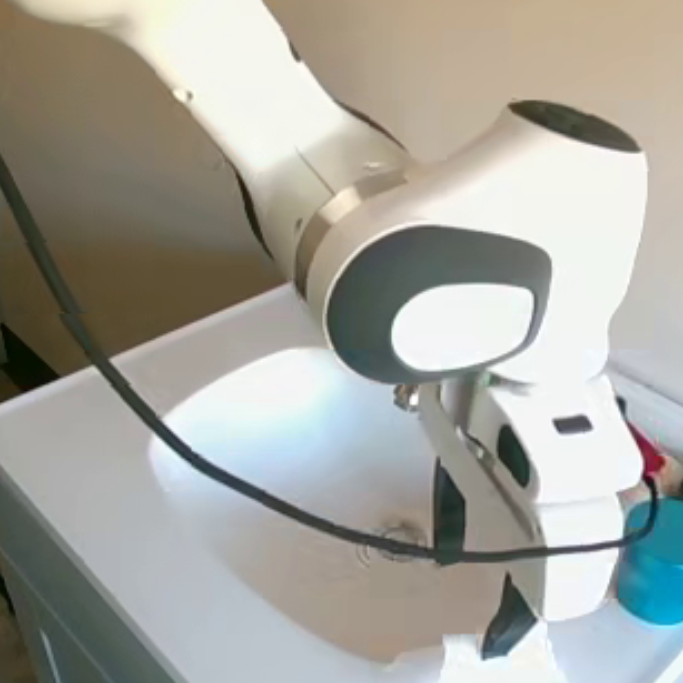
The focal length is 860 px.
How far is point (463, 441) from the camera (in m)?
0.547
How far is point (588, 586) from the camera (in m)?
0.462
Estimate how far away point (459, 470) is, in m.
0.557
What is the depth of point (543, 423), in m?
0.451
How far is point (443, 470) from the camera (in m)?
0.602
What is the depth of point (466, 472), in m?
0.547
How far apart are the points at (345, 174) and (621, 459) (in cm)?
20.2
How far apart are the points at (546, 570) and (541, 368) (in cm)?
10.6
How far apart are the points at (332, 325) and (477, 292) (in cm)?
6.7
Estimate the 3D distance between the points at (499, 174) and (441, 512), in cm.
29.4
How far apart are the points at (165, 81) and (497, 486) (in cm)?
28.6
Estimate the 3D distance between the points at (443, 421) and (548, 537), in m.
0.148
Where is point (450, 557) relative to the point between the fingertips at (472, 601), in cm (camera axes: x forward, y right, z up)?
2.9, -1.3, 2.4
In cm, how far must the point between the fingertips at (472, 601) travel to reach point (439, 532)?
5.3
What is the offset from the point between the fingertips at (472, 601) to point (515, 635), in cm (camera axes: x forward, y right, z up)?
-5.4, 2.0, -0.5
